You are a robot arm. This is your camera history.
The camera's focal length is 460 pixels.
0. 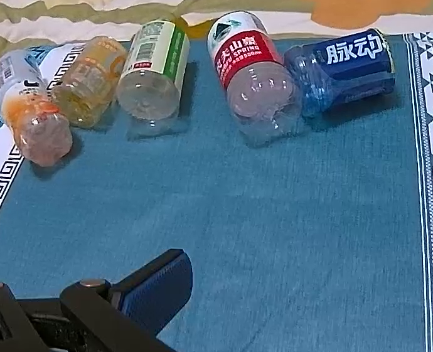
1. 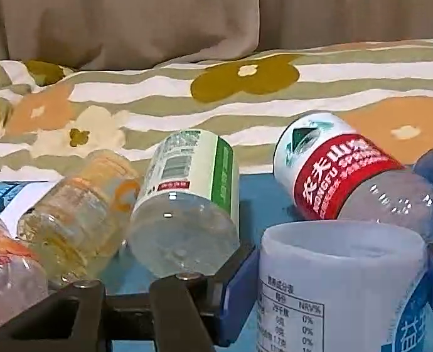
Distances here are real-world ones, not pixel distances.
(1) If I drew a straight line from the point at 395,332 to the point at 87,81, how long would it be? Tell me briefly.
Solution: Around 49 inches, point to point.
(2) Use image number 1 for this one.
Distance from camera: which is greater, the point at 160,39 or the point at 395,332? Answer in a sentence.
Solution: The point at 160,39, it's more distant.
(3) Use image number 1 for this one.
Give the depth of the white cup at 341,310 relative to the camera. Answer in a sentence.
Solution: The depth is 4 inches.
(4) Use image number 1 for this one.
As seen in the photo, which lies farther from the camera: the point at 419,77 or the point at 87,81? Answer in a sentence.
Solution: The farther one is the point at 87,81.
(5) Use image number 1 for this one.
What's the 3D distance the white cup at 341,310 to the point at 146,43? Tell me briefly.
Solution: About 55 inches, straight-line.
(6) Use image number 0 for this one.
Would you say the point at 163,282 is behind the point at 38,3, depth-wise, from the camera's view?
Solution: no
